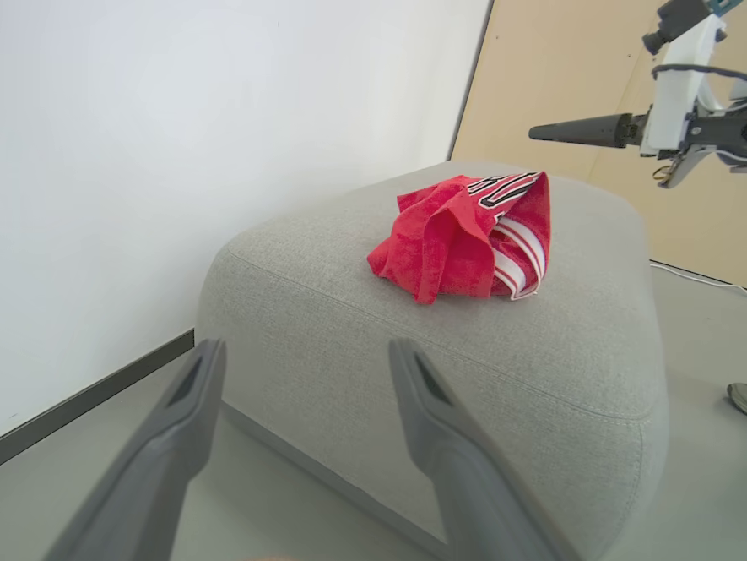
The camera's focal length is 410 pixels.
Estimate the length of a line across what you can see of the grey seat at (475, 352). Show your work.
Real size ~ 53.3 cm
Edge pixels: (198, 310), (666, 382)
Apparent size = sqrt((666 - 198)**2 + (382 - 310)**2) = 474 px
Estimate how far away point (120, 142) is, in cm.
56.3
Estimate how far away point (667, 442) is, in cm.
37.9
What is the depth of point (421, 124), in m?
1.479
